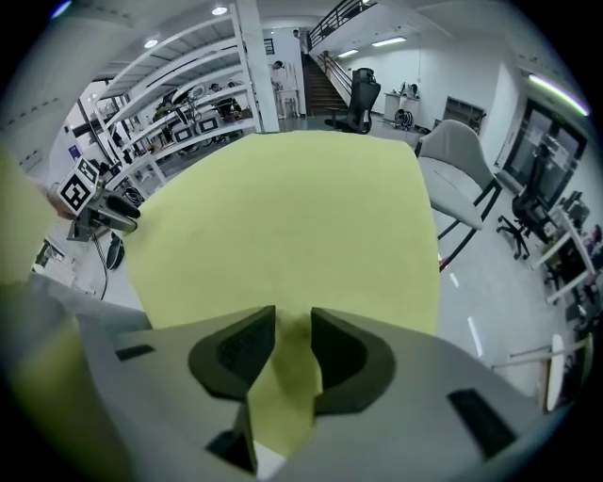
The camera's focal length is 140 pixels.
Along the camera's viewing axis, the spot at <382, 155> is 25.4 centimetres out.
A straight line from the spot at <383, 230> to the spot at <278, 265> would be 12.5 centimetres long.
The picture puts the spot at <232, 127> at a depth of 129.6 centimetres.
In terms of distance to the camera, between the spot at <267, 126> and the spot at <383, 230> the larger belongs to the spot at <267, 126>.
